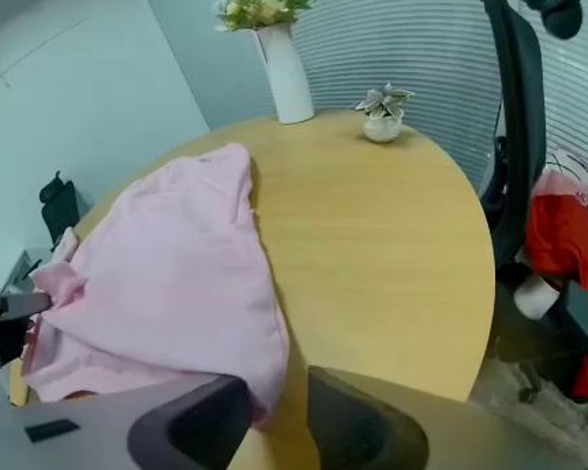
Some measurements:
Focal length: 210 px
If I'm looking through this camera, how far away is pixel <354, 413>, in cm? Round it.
~6 centimetres.
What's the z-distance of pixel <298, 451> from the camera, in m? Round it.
~0.07 metres.
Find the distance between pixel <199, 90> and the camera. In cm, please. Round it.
~154 centimetres.
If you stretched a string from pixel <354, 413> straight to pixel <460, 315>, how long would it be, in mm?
~103 millimetres.
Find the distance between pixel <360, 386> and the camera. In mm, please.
~72 millimetres.
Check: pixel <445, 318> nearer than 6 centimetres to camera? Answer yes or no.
No.
